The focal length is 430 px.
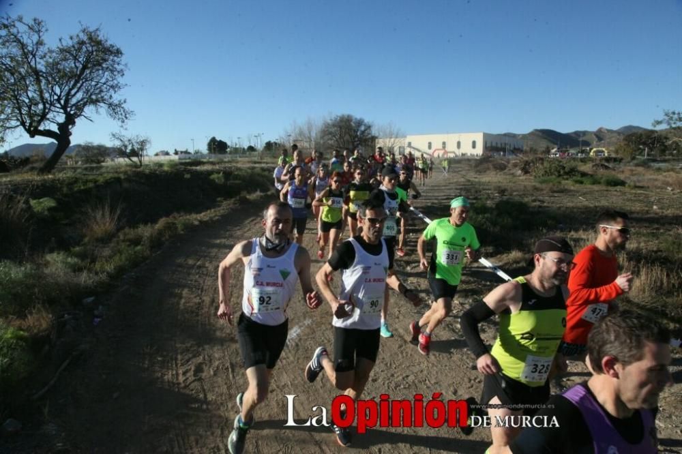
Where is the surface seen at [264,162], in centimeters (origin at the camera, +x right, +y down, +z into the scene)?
(-696, -584, 3884)

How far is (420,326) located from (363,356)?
1.89m

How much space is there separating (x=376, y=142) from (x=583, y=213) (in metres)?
48.7

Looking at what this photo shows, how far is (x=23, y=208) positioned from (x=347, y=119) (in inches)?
1962

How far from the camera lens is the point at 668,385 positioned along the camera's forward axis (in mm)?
1896

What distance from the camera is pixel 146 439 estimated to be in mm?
3920

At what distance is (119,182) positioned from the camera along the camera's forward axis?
17.6m

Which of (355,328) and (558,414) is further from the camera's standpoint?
(355,328)

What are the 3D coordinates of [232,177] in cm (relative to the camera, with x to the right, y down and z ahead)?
(-600, -273, 2361)

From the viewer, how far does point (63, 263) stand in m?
7.84

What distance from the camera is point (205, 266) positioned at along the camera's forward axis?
357 inches

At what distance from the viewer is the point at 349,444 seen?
3811 millimetres

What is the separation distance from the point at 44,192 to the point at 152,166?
978 centimetres

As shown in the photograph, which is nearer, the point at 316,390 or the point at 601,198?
the point at 316,390

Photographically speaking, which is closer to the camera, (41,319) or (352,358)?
(352,358)

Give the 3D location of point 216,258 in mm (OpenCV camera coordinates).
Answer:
(-2817, 702, 9695)

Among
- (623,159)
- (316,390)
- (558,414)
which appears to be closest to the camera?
(558,414)

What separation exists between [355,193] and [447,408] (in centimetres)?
480

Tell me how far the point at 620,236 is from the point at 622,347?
2649 mm

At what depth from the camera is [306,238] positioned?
1155 cm

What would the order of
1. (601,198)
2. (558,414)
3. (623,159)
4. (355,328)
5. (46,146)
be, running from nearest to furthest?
(558,414) < (355,328) < (601,198) < (46,146) < (623,159)

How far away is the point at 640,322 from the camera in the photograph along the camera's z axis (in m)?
1.94

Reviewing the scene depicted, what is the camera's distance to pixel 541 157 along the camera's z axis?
3850cm
